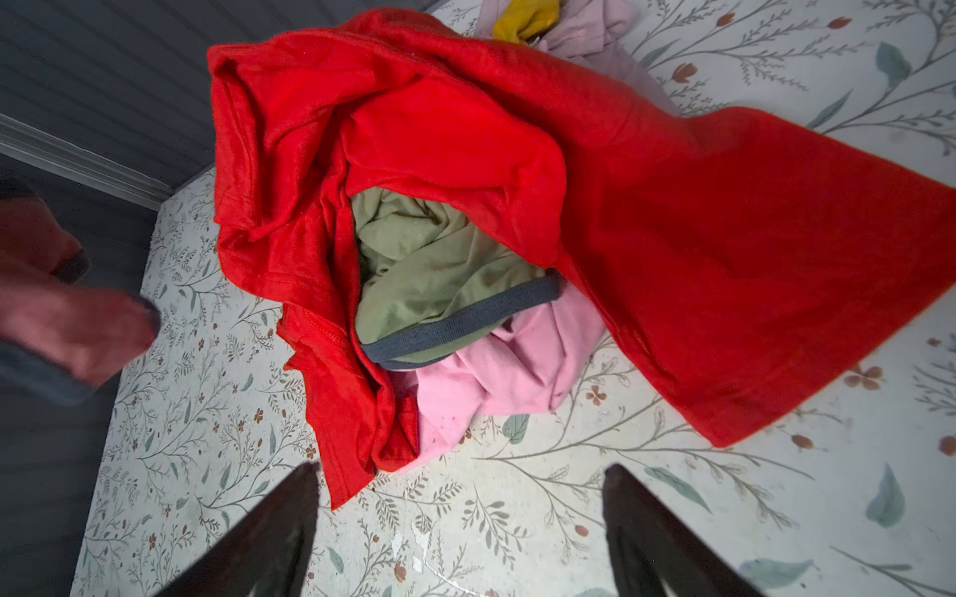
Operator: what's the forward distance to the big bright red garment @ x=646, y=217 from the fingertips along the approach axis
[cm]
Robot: 15.5 cm
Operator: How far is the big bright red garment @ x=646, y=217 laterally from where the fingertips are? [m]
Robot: right: 0.125 m
